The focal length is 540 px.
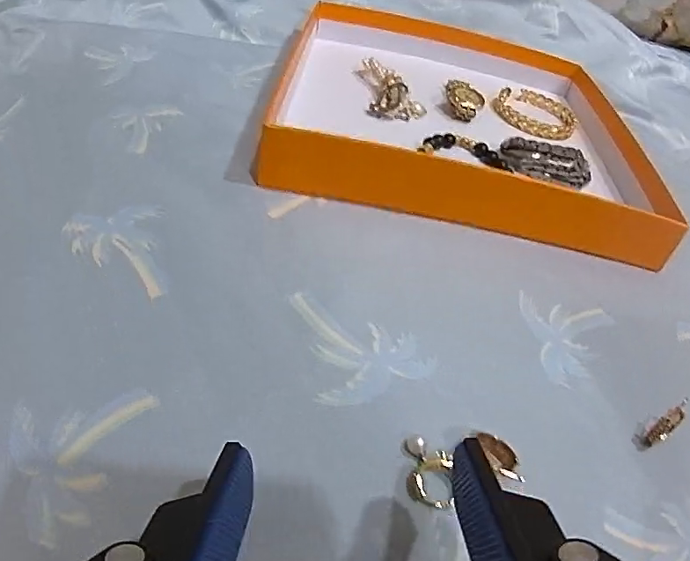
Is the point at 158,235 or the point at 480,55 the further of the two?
the point at 480,55

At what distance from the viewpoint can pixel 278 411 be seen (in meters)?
0.152

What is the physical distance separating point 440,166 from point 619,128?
17.0 centimetres

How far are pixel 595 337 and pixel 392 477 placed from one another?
11.0 centimetres

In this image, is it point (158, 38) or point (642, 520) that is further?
point (158, 38)

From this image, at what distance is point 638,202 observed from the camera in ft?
0.892

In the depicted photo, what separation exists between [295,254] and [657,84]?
0.402 meters

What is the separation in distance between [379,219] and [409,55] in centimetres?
20.6

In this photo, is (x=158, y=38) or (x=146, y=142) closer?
(x=146, y=142)

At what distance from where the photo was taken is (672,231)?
22.8cm

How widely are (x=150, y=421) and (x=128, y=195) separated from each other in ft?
0.361

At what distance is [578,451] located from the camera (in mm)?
159

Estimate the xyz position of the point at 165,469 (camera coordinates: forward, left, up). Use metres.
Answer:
(0.132, 0.048, -0.050)

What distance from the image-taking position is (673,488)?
0.499 feet

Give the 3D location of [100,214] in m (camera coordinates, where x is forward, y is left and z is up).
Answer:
(0.201, 0.098, 0.027)

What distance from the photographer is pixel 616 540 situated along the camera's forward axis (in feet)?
0.447

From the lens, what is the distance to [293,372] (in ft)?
0.537

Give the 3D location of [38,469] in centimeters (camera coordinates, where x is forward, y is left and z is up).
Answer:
(12.2, 8.3, -5.0)

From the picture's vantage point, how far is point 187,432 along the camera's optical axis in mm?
141

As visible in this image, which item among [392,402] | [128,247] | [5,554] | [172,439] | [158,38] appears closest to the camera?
[5,554]

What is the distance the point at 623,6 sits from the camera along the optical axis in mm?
474

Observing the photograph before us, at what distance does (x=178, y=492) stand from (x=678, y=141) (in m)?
0.445

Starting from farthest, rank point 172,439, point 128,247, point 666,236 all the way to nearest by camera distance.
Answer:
point 666,236 > point 128,247 > point 172,439
